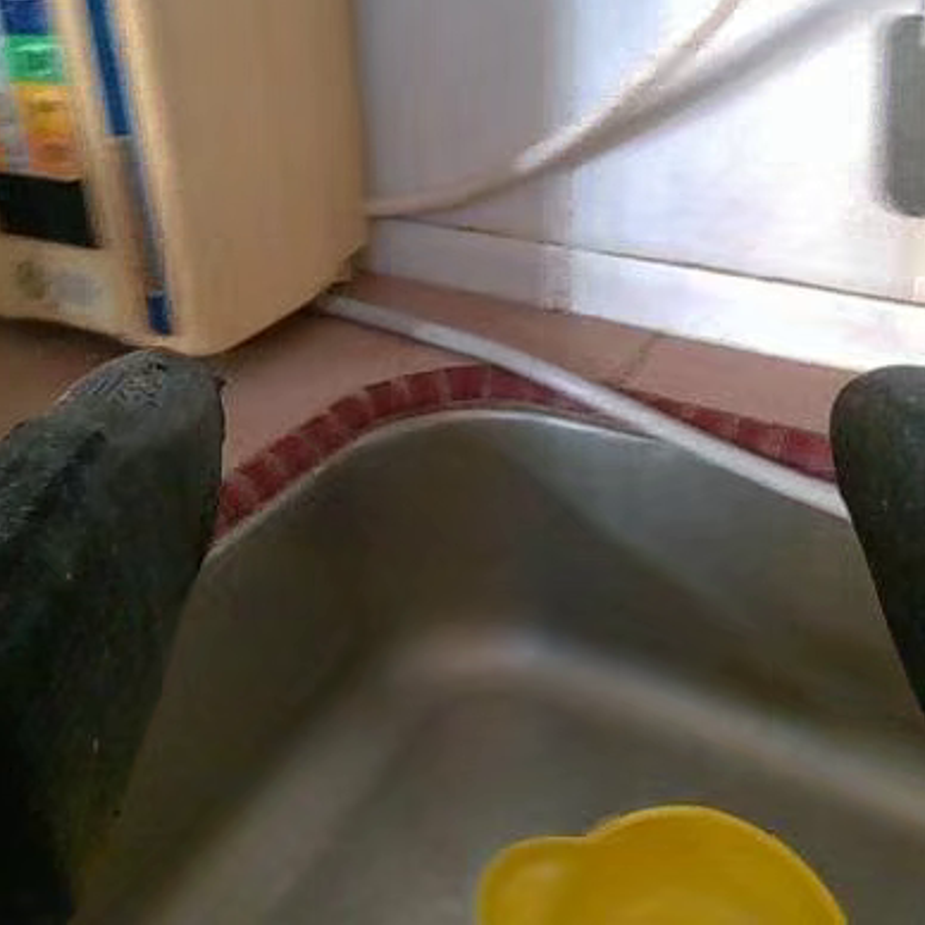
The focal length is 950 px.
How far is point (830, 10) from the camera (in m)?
0.389
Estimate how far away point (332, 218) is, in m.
0.493
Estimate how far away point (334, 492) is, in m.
0.419
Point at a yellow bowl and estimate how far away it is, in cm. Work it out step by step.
Location: (666, 864)
Edges: (489, 865), (804, 865)
Size in pixels = 804 − 489 = 315 px
True size ≈ 11.2 cm
Depth = focal length × true size ÷ size in pixels = 950 × 11.2 ÷ 315 = 33.8 cm
